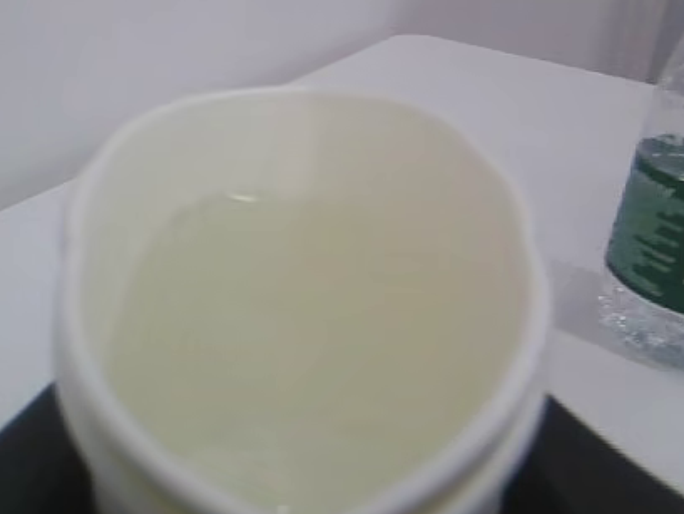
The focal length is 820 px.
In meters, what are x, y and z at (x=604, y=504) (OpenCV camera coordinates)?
(0.023, 0.021, 0.076)

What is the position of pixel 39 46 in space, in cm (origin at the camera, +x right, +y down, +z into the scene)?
(-15.0, -10.5, 39.4)

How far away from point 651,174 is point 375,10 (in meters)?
0.402

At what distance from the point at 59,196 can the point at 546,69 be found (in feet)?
1.326

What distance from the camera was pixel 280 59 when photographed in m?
0.581

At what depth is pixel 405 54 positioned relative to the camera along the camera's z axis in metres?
0.666

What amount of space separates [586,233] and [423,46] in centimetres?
31.2

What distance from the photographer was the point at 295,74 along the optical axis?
1.989 ft

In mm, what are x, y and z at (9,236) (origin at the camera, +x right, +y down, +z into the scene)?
(-157, -9, 381)

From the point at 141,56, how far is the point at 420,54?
28.2cm

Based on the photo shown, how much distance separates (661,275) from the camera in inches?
12.85

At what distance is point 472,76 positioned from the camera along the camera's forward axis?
62.6 cm

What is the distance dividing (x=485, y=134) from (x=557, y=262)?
0.493ft

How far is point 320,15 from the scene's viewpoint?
601mm

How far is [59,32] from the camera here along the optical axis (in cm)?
40.0

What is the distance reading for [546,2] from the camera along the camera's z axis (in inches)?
39.71

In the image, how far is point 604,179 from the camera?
1.584 ft

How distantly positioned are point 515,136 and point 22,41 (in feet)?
0.996
